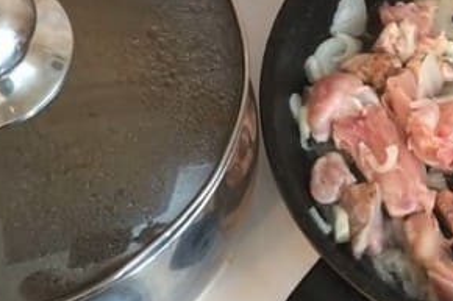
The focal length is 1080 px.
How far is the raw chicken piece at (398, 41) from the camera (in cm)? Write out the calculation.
Edges: (380, 32), (416, 48)
Real size ≈ 3.1 cm
Size in pixels = sqrt((416 - 380)^2 + (48 - 32)^2) = 39 px
Depth = focal length * real size / size in pixels = 1080 * 3.1 / 39 = 85.8 cm
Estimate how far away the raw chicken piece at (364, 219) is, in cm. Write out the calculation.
Edges: (354, 183), (374, 253)
Real size ≈ 5.2 cm
Size in pixels = sqrt((374 - 354)^2 + (253 - 183)^2) = 73 px
Depth = focal length * real size / size in pixels = 1080 * 5.2 / 73 = 76.9 cm
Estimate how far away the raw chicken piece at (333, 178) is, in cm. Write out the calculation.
Edges: (314, 160), (338, 200)
Real size ≈ 3.3 cm
Size in pixels = sqrt((338 - 314)^2 + (200 - 160)^2) = 47 px
Depth = focal length * real size / size in pixels = 1080 * 3.3 / 47 = 75.8 cm
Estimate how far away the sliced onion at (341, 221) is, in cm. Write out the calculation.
Edges: (339, 204), (340, 243)
Real size ≈ 2.7 cm
Size in pixels = sqrt((340 - 339)^2 + (243 - 204)^2) = 39 px
Depth = focal length * real size / size in pixels = 1080 * 2.7 / 39 = 74.8 cm
